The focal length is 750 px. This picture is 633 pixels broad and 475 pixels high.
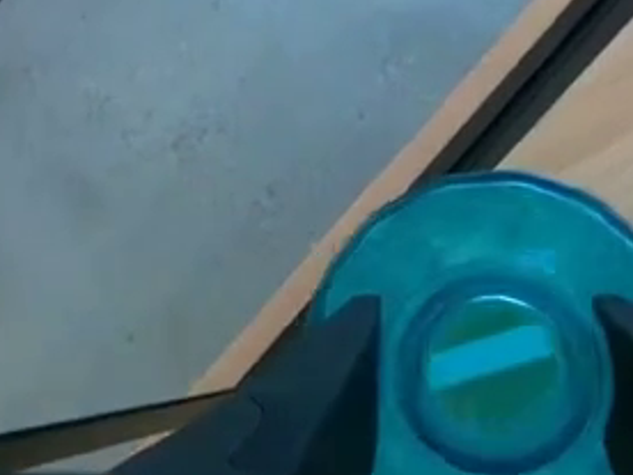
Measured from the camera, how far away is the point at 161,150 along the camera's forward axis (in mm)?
1297

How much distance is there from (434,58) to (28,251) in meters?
0.799

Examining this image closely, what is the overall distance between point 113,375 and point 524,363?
1.266 m

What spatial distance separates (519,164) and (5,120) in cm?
140.9

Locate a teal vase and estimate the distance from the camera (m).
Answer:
[503,375], 0.098 m

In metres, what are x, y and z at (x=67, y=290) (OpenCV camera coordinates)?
(-0.421, 0.088, 1.350)

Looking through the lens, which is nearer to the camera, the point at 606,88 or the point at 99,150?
the point at 606,88

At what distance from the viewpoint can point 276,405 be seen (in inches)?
2.83

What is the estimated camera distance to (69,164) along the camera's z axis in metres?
1.375

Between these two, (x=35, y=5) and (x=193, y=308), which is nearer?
(x=193, y=308)

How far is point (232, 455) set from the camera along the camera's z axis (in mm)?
63

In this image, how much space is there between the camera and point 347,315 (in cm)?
9.7

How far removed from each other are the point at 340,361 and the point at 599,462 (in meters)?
0.040

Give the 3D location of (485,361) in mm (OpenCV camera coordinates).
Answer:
(23, 17, 99)

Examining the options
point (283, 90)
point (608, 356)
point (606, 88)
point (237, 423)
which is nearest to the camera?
point (237, 423)

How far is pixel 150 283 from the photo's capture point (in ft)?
4.204

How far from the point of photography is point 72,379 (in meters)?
1.330

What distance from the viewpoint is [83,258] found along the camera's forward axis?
1.343m
